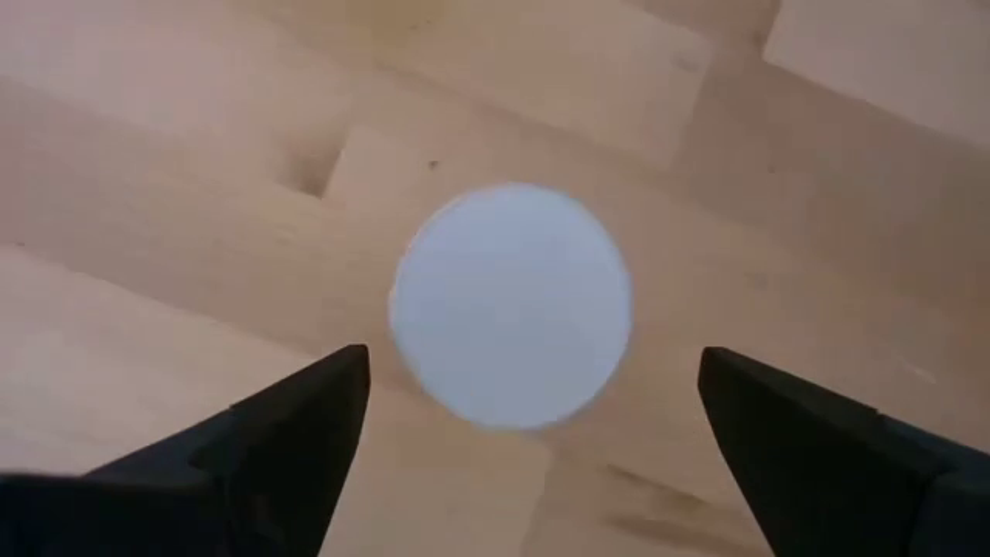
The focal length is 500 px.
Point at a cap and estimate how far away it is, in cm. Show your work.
Location: (511, 304)
Opposite edges: (427, 220), (599, 392)
Span in the image = √((599 − 427)² + (392 − 220)²) = 243 px
Actual span ≈ 4.4 cm
Depth = focal length × actual span ÷ span in the image = 500 × 4.4 ÷ 243 = 9.1 cm
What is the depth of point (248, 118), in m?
0.152
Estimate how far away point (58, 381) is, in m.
0.149
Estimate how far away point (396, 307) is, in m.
0.092
